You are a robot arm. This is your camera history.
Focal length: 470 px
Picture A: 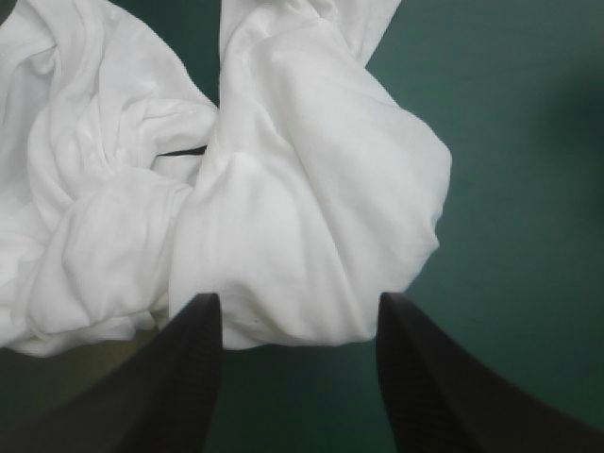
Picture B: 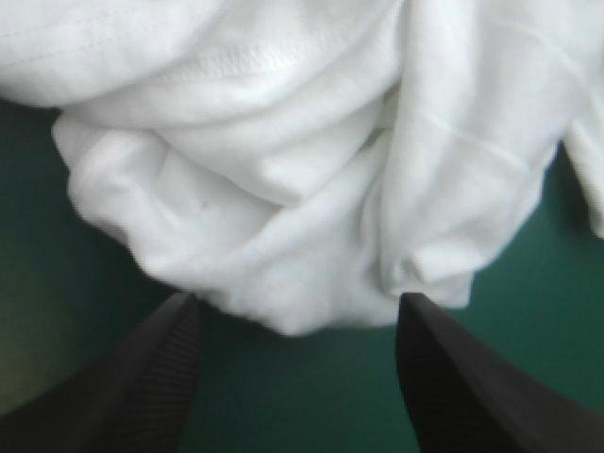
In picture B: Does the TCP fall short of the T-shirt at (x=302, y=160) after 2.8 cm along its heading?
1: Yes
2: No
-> 1
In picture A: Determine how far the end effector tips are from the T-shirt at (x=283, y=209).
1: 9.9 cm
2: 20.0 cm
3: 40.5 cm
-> 1
